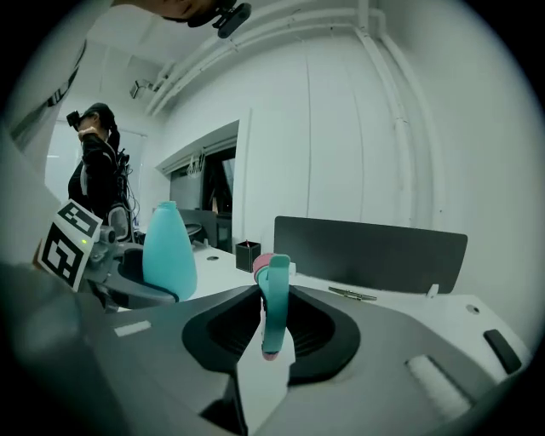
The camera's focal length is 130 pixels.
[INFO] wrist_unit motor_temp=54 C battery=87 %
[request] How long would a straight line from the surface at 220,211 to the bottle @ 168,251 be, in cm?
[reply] 162.3 centimetres
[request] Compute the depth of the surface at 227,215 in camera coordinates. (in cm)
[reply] 143.9 centimetres
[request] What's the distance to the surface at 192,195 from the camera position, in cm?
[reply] 175.6 centimetres
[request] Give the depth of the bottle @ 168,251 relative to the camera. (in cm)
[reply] 13.5 centimetres
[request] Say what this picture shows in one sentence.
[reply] A wide-angle view of a white room shows a desk with a teal bottle-shaped object, a dark upright panel, and a person in dark clothes on the left.
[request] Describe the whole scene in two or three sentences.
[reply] The camera looks across a desk in a white-walled room with pipes running along the wall and ceiling. A teal bottle-shaped object, a block with black-and-white square markers, a small black holder and a dark panel are in view, with a teal and pink object in the middle near the camera. A person in black stands on the left, and part of another person's head shows at the top.
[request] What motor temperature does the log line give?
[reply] The log line gives a motor temperature of 54 C.
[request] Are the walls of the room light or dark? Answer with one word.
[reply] Light
